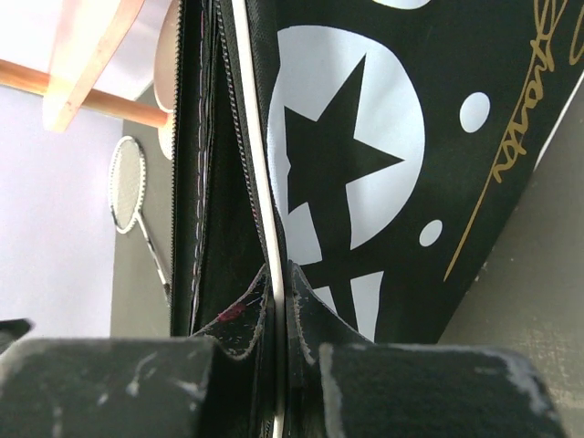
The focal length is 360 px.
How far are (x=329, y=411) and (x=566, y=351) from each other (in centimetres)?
23.5

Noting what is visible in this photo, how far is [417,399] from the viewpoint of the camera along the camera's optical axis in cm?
3.1

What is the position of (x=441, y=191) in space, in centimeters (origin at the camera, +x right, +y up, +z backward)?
(7.4, 1.5, -17.6)

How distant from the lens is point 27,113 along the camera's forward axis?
2.506 feet

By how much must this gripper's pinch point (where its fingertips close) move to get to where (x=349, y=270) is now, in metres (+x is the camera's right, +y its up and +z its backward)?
(0.029, -0.001, -0.010)

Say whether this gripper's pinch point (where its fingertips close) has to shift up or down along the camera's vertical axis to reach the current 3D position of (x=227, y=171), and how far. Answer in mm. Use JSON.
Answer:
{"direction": "up", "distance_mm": 38}

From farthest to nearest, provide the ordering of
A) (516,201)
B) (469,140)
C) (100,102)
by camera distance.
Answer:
(100,102)
(516,201)
(469,140)

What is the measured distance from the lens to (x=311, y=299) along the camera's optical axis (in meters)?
0.104

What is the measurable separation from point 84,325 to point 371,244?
32.79 inches

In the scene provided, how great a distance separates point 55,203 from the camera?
781 mm

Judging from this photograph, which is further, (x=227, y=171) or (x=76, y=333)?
(x=76, y=333)

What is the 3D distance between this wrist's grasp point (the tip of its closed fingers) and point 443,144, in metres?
0.094

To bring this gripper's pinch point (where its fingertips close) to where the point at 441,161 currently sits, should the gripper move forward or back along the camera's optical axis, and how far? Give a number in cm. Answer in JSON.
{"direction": "forward", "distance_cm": 1.9}

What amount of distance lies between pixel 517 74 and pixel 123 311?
0.765 metres

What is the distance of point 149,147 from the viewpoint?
710 millimetres

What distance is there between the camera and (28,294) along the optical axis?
72.9 cm

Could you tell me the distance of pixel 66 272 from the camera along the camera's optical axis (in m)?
0.778

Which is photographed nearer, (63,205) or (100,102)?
(100,102)

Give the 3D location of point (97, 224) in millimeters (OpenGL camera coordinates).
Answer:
(-457, -5, -834)

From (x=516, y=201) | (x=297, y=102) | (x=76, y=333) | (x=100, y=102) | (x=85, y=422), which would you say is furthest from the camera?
(x=76, y=333)

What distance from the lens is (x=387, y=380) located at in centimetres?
3.2

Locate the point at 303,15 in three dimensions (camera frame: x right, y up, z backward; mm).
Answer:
(4, 67, -114)

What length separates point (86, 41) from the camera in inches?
12.78

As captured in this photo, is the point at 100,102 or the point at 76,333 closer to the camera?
the point at 100,102

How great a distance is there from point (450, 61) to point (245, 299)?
0.130 m

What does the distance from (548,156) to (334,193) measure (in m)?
0.160

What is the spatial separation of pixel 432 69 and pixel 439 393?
0.146 m
